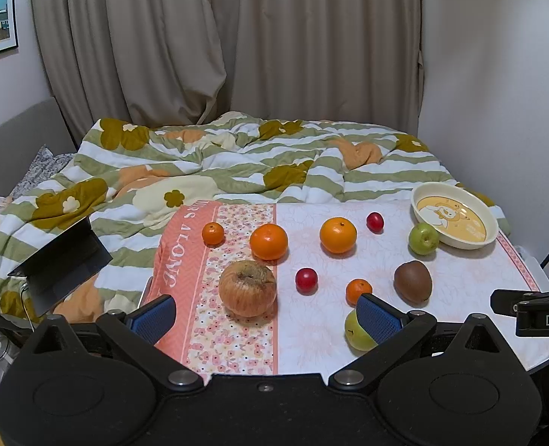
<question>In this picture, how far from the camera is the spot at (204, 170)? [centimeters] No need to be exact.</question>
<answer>107 cm</answer>
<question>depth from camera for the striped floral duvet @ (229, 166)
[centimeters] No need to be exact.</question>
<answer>104 cm</answer>
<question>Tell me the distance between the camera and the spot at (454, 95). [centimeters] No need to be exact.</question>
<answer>104 cm</answer>
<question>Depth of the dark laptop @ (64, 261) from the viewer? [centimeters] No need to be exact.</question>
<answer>67 cm</answer>
